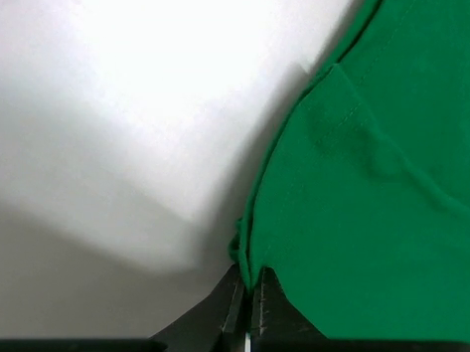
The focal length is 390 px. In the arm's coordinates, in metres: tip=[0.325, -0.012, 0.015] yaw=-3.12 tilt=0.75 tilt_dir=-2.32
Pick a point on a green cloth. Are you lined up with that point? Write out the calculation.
Green cloth: pixel (418, 208)
Where the gripper would land, going straight down: (248, 272)
Offset right in the image ≈ 0.090 m
Offset up in the image ≈ 0.012 m
Image right, in the arm's axes = (cos(yaw), sin(yaw)) = (cos(-3.12), sin(-3.12)) = (-1.000, -0.022)
Image up, in the arm's axes = (-sin(yaw), cos(yaw)) = (0.022, -1.000)
Move = offset right × image right + offset up × image up = 0.090 × (-1.000, -0.022) + 0.012 × (0.022, -1.000) = (-0.090, -0.014) m
Target = tip + move = (0.325, -0.012) + (-0.090, -0.014) = (0.235, -0.026) m
Distance to move = √((-0.090)² + (-0.014)²) = 0.091 m
Lined up (within 0.02 m)? 0.091 ≥ 0.02, so no
